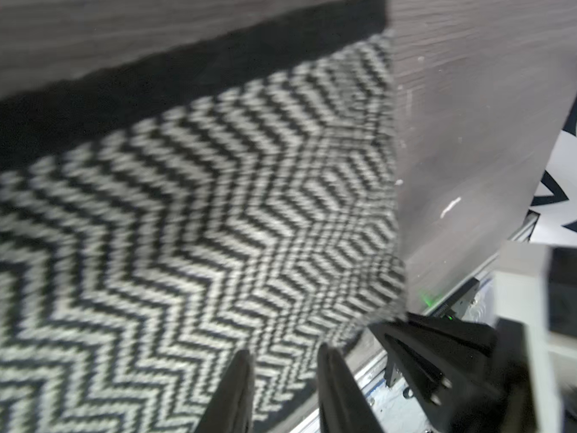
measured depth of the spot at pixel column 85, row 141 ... 9 cm
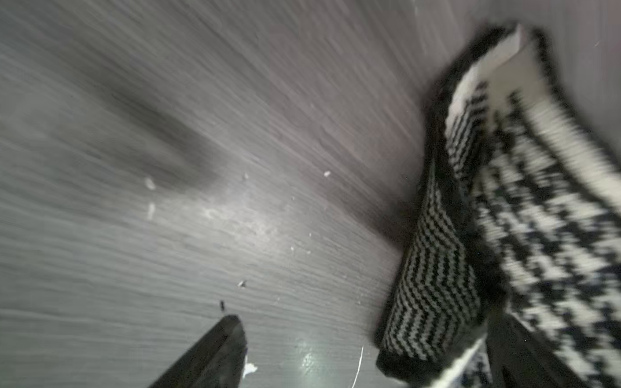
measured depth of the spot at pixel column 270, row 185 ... 13 cm
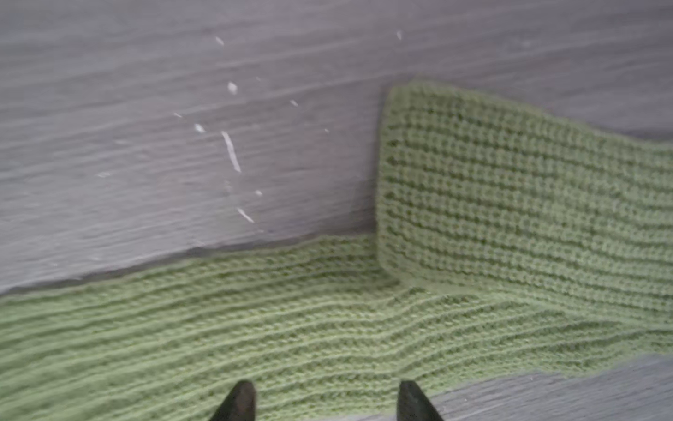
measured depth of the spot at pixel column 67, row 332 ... 14 cm
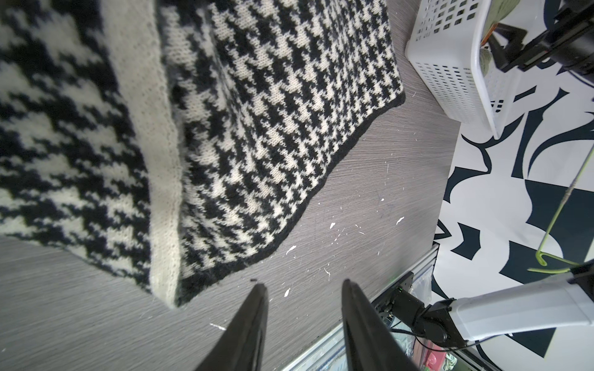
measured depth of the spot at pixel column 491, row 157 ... 59 cm
